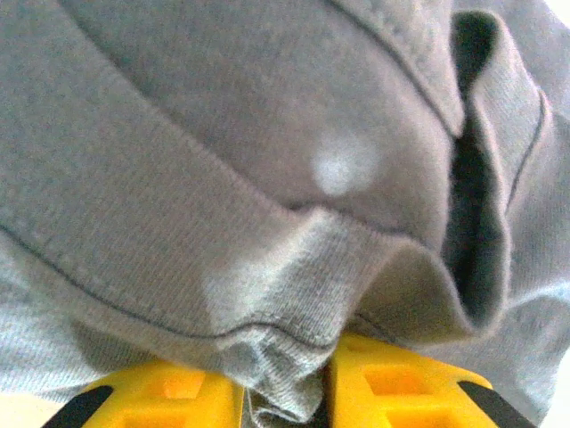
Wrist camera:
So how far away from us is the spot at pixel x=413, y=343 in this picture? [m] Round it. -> about 0.08 m
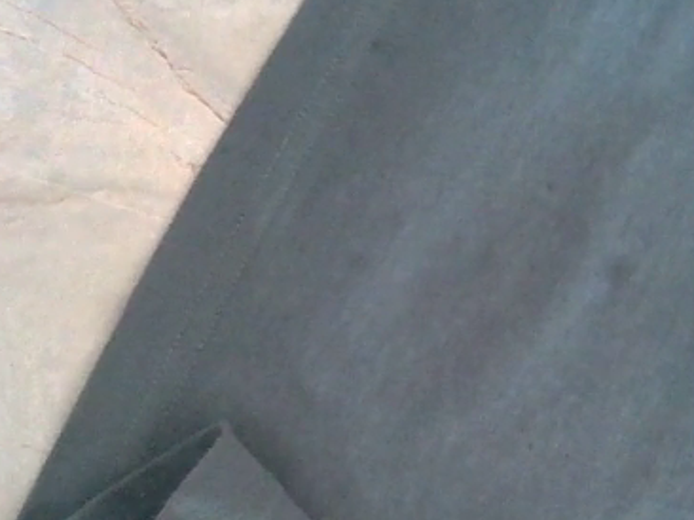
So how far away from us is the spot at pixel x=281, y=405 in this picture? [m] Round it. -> about 0.19 m
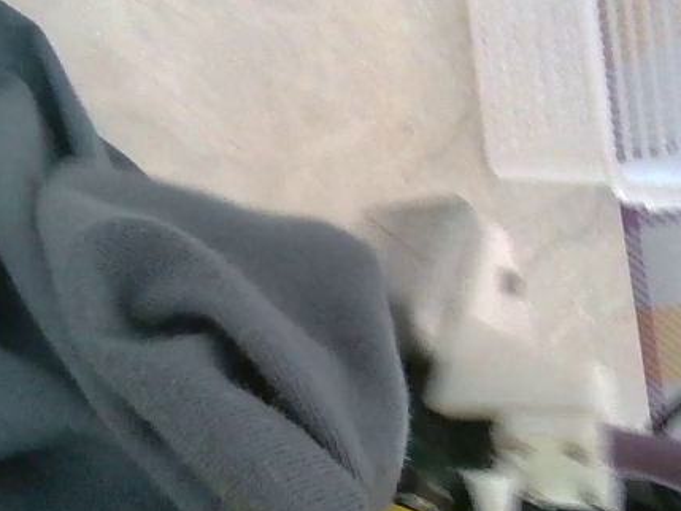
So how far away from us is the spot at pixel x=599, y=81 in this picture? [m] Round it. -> about 0.36 m
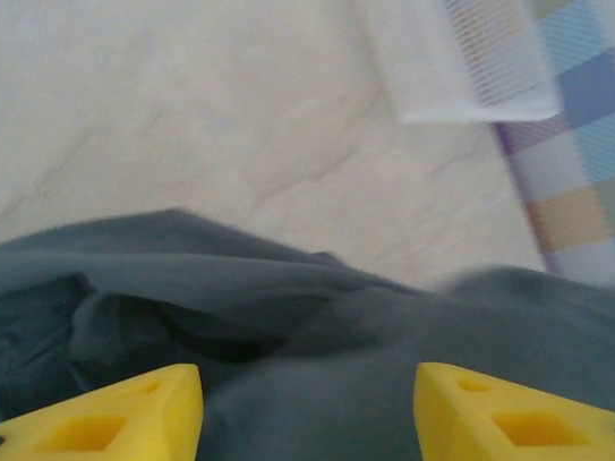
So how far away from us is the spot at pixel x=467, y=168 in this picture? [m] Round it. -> about 0.62 m
